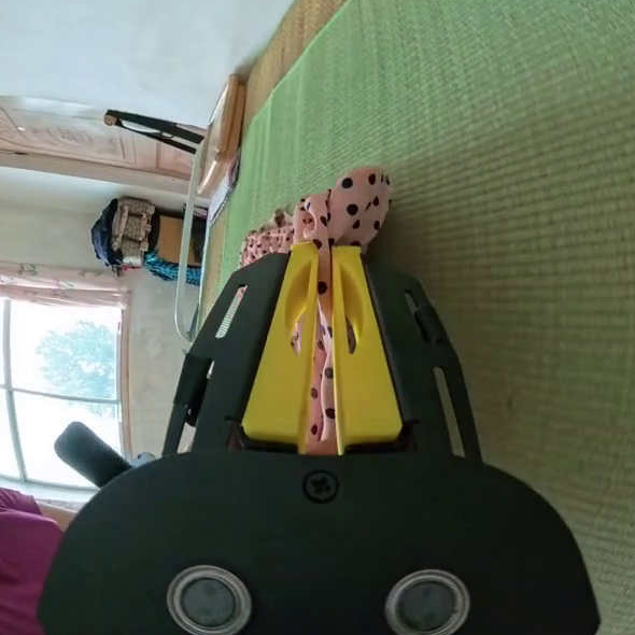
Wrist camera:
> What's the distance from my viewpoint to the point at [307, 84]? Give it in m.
Approximately 0.451 m.
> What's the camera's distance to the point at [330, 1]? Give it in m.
Approximately 0.362 m.
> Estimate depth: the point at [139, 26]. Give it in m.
Approximately 0.551 m.
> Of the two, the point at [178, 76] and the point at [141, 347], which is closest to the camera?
The point at [178, 76].
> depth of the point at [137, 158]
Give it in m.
Approximately 1.714 m.
